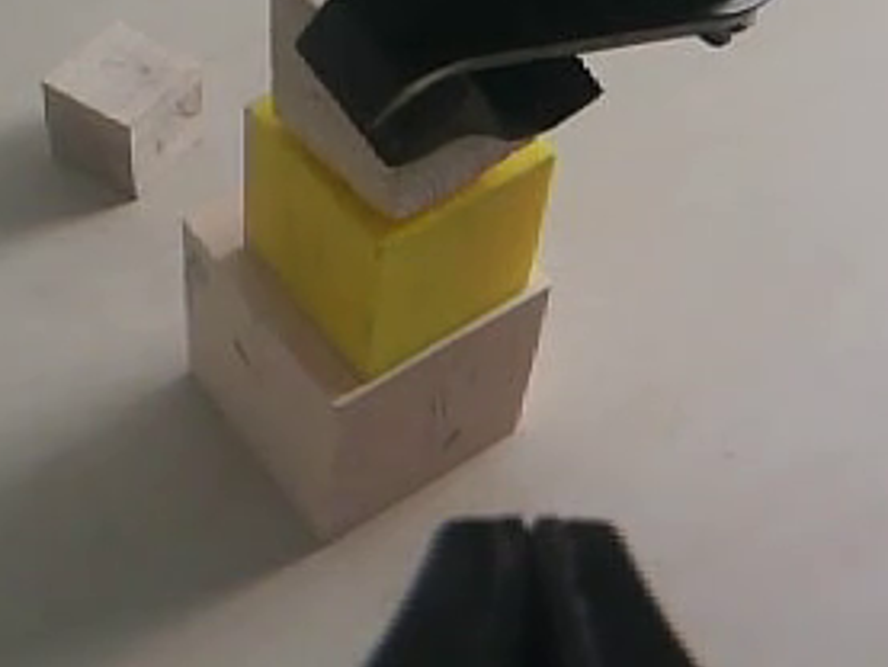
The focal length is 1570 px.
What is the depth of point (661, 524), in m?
0.51
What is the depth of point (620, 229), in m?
0.59
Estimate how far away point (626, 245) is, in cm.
58.5
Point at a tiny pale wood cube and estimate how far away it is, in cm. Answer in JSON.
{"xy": [123, 104], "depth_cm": 54.9}
